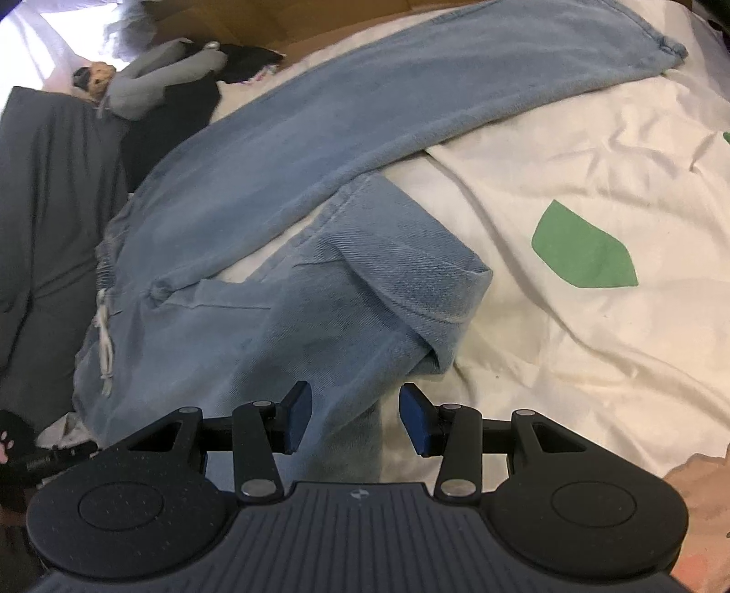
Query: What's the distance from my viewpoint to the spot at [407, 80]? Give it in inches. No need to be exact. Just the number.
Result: 12
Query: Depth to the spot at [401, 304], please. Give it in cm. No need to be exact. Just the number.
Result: 16
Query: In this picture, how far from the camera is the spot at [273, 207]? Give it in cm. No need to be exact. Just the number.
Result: 34
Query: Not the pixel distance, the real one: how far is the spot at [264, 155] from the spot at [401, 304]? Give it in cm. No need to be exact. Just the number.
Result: 32
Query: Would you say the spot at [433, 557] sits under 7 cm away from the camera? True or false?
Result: True.
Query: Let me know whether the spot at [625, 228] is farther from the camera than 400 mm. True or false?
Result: False.
